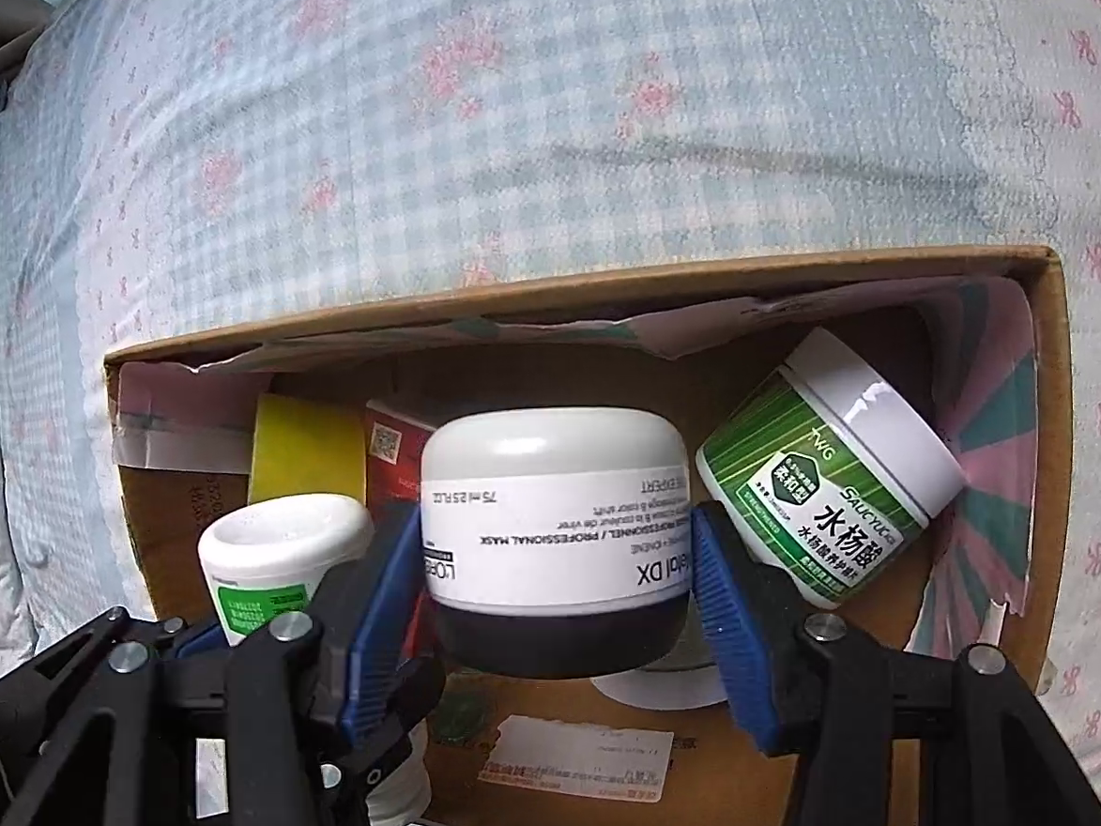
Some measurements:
Would you need to add to the cardboard box located at (716, 775)'s x-coordinate to reach the centre's x?
Answer:
No.
Suppose the image were accidentally flipped left-to-right. On which side of centre would the cardboard box located at (716, 775) then be, right or left?
Answer:
Left.
